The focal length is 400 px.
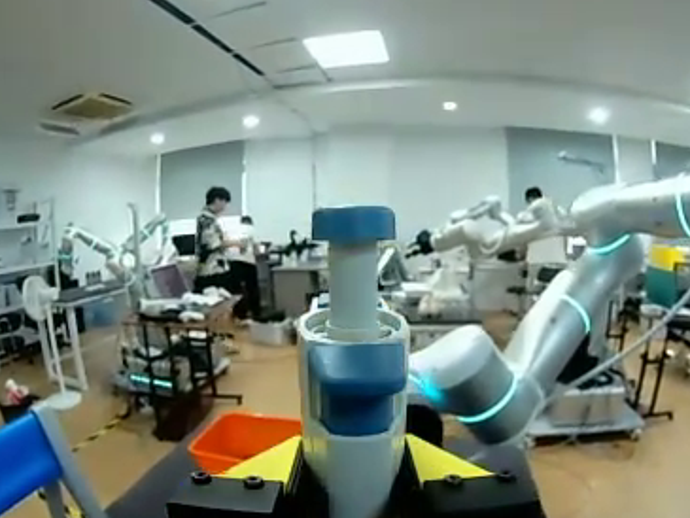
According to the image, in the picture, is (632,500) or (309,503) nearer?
(309,503)

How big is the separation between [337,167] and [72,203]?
3631mm

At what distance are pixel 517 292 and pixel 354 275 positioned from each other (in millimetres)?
4307

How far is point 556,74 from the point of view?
3150 millimetres

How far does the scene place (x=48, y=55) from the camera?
2.06 metres

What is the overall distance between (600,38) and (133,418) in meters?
4.32

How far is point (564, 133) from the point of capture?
15.711ft

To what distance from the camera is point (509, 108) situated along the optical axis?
414.5 cm

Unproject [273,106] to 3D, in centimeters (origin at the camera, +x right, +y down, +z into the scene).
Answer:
(-78.3, -167.5, 413.8)

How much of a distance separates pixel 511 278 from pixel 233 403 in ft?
12.43

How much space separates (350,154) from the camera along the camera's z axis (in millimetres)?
5363

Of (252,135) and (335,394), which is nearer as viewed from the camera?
(335,394)

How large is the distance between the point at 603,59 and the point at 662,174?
10.054 ft

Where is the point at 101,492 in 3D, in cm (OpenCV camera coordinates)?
(-118.9, 109.5, 142.8)

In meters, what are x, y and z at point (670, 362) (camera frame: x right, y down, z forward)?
(3.049, 0.897, 2.759)

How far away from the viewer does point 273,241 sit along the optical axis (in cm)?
568.7

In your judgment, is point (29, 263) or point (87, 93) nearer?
point (87, 93)

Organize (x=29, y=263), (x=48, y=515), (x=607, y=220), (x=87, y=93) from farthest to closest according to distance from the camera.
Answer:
(x=29, y=263)
(x=87, y=93)
(x=48, y=515)
(x=607, y=220)

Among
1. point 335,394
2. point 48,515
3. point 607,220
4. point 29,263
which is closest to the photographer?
point 335,394

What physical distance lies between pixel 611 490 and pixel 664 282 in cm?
132.9

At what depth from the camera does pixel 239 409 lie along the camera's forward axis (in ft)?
8.11

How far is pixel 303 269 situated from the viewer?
13.636 ft

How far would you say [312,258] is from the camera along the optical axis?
4670 mm
